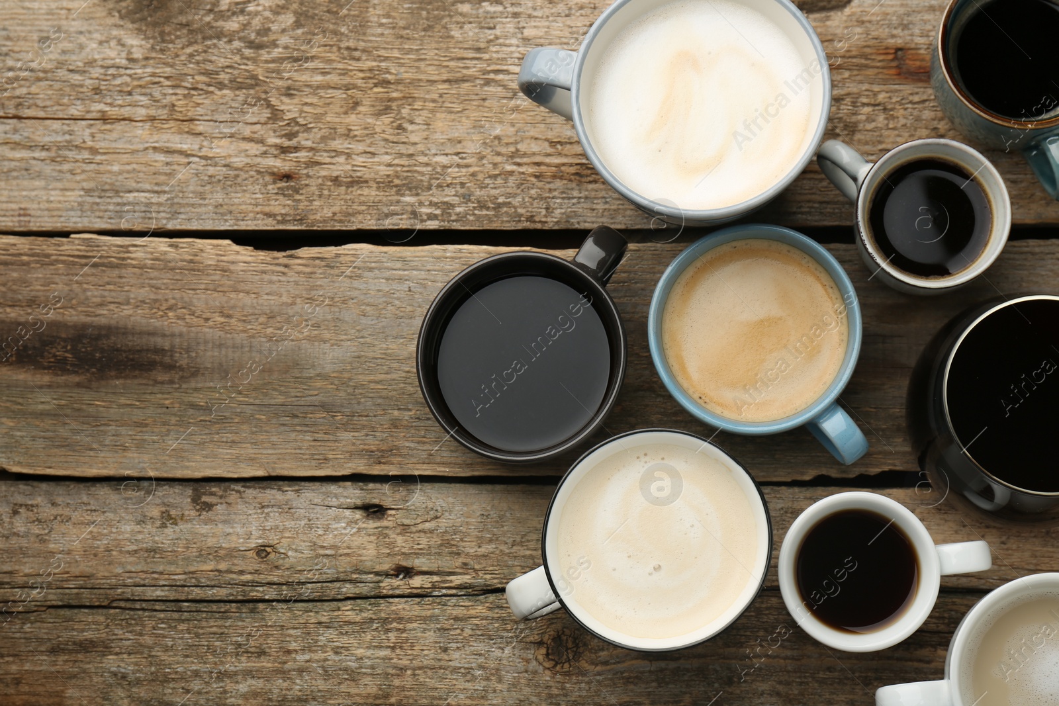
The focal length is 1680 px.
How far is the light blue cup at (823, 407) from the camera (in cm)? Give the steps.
Edges: (757, 224), (757, 435)
Physical size ≈ 9.4 cm
Apparent size = 435 - 224 = 211 px
Distance = focal length * physical size / apparent size = 1680 * 9.4 / 211 = 74.8 cm
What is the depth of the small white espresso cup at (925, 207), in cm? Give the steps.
Edges: (825, 175), (1000, 175)
Physical size ≈ 7.8 cm
Apparent size = 1000 - 825 = 175 px
Distance = focal length * physical size / apparent size = 1680 * 7.8 / 175 = 74.9 cm
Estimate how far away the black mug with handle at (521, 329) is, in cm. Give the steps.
Edges: (521, 251), (521, 462)
Physical size ≈ 9.8 cm
Apparent size = 462 - 251 = 211 px
Distance = focal length * physical size / apparent size = 1680 * 9.8 / 211 = 78.0 cm
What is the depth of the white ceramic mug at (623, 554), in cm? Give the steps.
Edges: (511, 580), (764, 579)
Physical size ≈ 11.3 cm
Apparent size = sqrt((764 - 511)^2 + (580 - 579)^2) = 253 px
Distance = focal length * physical size / apparent size = 1680 * 11.3 / 253 = 75.0 cm
